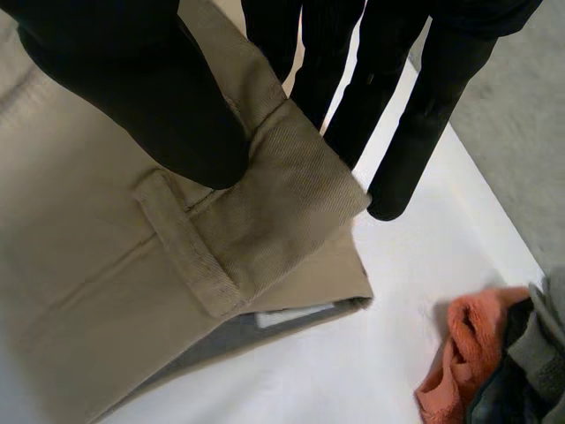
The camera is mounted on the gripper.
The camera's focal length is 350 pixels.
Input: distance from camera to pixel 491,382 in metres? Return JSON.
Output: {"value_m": 0.270}
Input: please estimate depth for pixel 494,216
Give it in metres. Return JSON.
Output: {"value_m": 0.569}
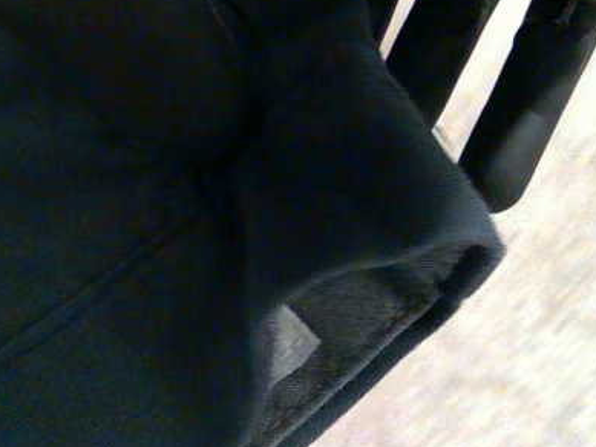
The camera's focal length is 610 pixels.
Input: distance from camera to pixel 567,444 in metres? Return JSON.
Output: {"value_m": 0.582}
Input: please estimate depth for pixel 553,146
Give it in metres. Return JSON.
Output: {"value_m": 0.588}
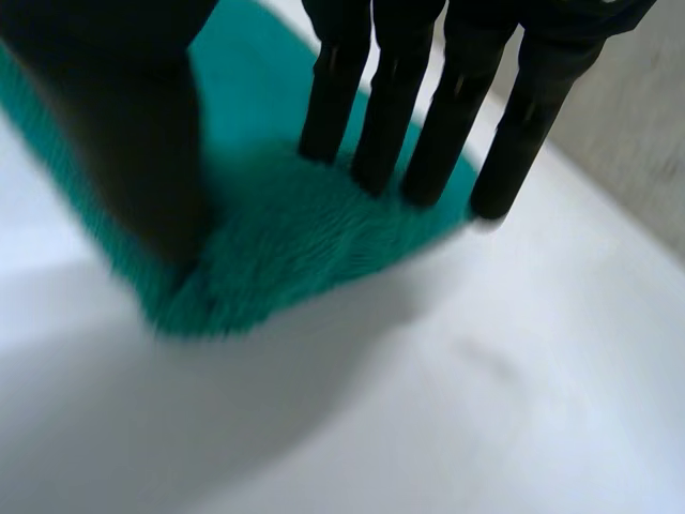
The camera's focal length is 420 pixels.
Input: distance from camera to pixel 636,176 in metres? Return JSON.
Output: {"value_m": 0.556}
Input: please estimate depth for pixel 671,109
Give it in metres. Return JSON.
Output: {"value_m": 0.519}
